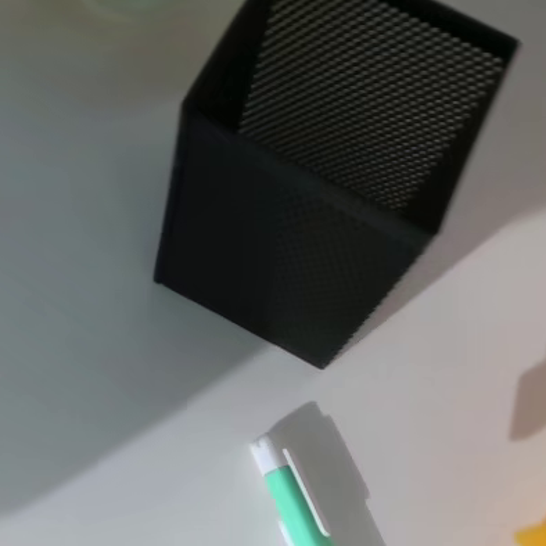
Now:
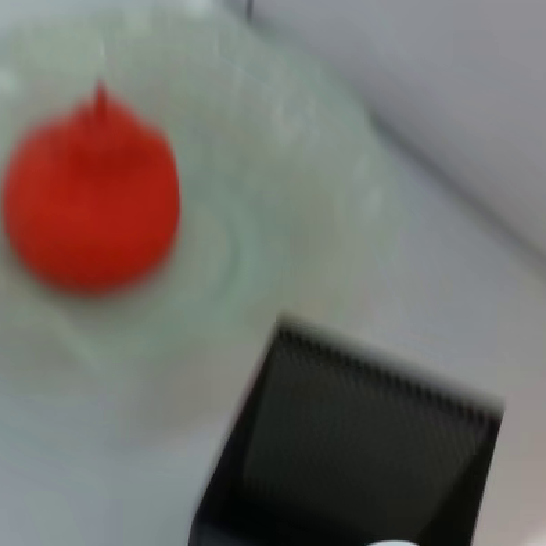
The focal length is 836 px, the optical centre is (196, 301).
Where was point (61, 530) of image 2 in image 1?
[59, 145]
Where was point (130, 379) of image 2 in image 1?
out of view
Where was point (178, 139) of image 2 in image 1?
out of view
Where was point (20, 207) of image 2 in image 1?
out of view
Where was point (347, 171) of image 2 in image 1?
out of view
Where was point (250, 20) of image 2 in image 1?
out of view
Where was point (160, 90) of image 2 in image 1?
out of view
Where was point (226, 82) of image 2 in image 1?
out of view
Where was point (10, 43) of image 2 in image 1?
out of view
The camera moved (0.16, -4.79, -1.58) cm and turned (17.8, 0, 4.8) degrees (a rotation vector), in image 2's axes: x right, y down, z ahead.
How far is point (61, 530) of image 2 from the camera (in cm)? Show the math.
Match in image 1: (59, 145)
Lens distortion: small
With the camera's turn undone = (59, 145) rotated by (-17.8, 0, -4.8) degrees = (58, 419)
Disparity in y = 419 - 530 = -111 px
Pixels from centre = 419 - 301 = 118 px
Depth = (focal length * move down - pixels from centre * move ahead) / disparity = (836 * (-4.79) - 118 * (-1.58)) / (-111) = (-4004.44 - (-186.44)) / (-111) = -3818 / (-111) = 34.4 cm
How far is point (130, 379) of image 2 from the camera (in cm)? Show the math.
Match in image 1: out of view, so can't triangulate
Estimated depth ~ 39.9 cm
